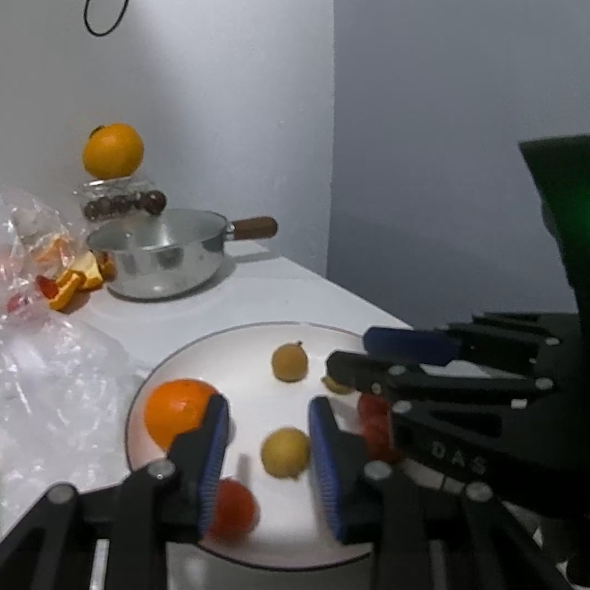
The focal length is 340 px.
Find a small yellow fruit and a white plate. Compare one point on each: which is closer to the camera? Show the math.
Small yellow fruit: at (288, 360), depth ≈ 22.3 cm
White plate: at (290, 537), depth ≈ 13.4 cm
Comparison: 13.4 < 22.3
Closer to the camera: white plate
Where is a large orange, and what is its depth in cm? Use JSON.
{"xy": [177, 403], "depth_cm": 15.8}
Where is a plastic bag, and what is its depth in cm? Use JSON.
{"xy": [26, 393], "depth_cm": 16.3}
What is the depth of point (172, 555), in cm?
12.8
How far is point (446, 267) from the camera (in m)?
0.426
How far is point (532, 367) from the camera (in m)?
0.122
